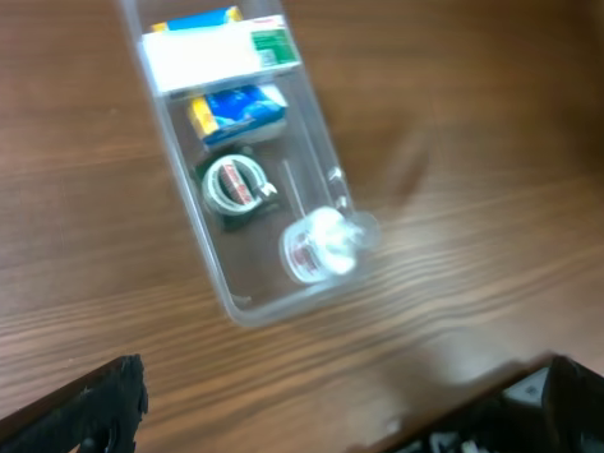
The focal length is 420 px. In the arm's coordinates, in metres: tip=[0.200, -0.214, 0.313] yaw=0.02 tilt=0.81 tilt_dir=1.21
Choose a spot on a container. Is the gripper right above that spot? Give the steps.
Container: pixel (264, 294)
Spot straight below the gripper: (220, 355)
Gap right in the image ≈ 0.038 m
Gap up in the image ≈ 0.060 m
Image right, in the arm's axes = (cos(yaw), sin(yaw)) = (cos(0.02), sin(0.02)) = (1.000, 0.020)
Image up, in the arm's axes = (-sin(yaw), cos(yaw)) = (-0.020, 1.000)
Move = gap right × image right + gap up × image up = 0.038 × (1.000, 0.020) + 0.060 × (-0.020, 1.000) = (0.037, 0.061) m
Goal = tip + move = (0.200, -0.214) + (0.037, 0.061) = (0.237, -0.153) m
Distance to move = √(0.037² + 0.061²) = 0.071 m
Lined up (within 0.02 m)? 0.071 ≥ 0.02, so no
